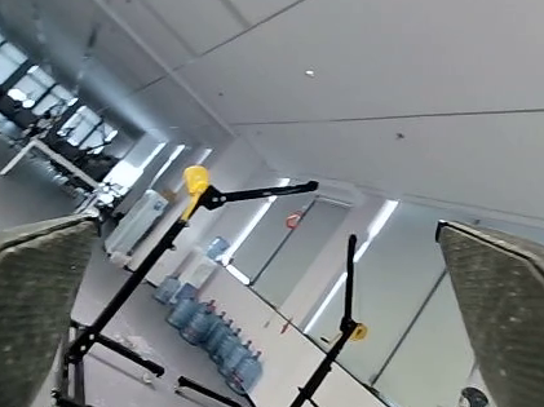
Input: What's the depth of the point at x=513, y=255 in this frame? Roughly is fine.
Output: Around 0.07 m.
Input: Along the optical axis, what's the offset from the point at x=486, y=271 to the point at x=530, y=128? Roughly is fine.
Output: Around 2.01 m.
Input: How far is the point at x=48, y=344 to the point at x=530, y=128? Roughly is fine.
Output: Around 2.50 m.
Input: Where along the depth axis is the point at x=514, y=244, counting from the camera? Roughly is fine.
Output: Around 0.07 m.
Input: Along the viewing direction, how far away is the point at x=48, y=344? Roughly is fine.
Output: Around 0.08 m.
